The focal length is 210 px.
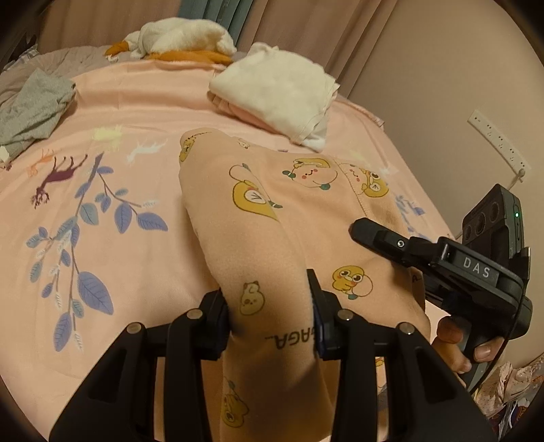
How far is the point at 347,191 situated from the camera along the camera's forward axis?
17.1 centimetres

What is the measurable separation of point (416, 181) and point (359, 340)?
2.487 ft

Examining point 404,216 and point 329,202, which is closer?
point 329,202

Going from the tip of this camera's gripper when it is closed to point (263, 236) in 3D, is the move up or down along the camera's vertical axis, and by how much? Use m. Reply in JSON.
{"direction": "up", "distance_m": 0.029}

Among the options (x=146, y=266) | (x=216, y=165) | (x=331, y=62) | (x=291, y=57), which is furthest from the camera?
(x=331, y=62)

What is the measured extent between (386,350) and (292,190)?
0.405 feet

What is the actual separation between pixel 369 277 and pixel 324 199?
6.8 centimetres

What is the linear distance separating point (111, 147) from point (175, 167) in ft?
0.46

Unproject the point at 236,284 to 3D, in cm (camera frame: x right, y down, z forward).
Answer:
(-1.6, 2.8, 8.9)

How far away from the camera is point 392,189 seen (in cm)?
49.0

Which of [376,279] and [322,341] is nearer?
[322,341]

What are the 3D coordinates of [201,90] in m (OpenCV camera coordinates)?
(-0.168, -0.309, 0.397)

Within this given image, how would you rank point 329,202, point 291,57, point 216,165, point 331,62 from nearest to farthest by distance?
point 216,165 < point 329,202 < point 291,57 < point 331,62

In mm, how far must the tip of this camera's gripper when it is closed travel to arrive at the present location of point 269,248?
44

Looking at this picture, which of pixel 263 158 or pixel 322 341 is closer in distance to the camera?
pixel 322 341

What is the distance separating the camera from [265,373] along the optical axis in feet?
0.23

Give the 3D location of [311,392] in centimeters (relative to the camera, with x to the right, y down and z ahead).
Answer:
(1.7, 7.4, 6.8)

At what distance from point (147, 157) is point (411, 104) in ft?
4.49

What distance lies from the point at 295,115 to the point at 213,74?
249 mm

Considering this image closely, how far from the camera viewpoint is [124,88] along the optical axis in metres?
0.32

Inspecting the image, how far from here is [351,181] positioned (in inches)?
7.04

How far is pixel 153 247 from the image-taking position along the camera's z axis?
19.5 cm

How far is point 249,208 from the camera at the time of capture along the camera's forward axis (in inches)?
4.15

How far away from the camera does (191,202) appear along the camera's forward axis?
0.12 metres

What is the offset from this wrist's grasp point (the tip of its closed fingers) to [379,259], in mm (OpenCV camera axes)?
(80, -7, 10)

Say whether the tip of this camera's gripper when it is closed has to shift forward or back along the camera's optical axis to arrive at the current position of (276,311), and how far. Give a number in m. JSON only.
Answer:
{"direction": "back", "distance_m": 0.051}

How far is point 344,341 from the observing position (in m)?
0.07
